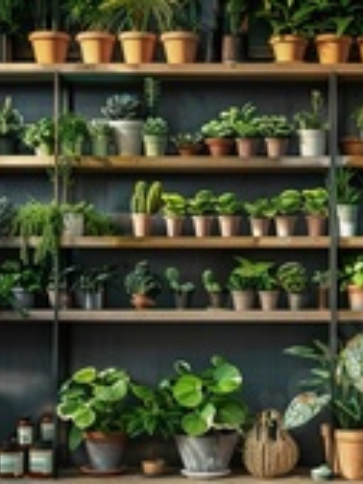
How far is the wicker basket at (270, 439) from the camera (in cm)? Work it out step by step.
Edge pixels: (270, 408), (270, 478)
Physical size ~ 28.6 cm
Size in pixels = 478 - 408 = 70 px
Focal length ~ 1420 px
Distance from the camera = focal length * physical size / size in pixels = 1420 * 28.6 / 70 = 580.2 cm
